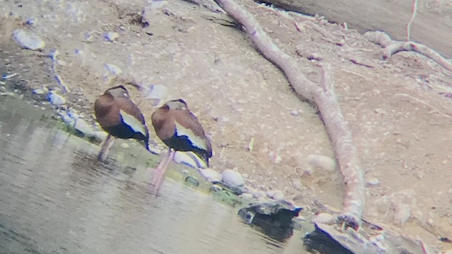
Query: Can the hand, opened 8 cm, get around the black-bellied whistling-duck at x=178, y=135? Write 1 for yes and 0 for no.
Result: 0
Query: How far off is the black-bellied whistling-duck at x=178, y=135 from whoever took this picture? In cm, please. Round it.
Result: 304 cm
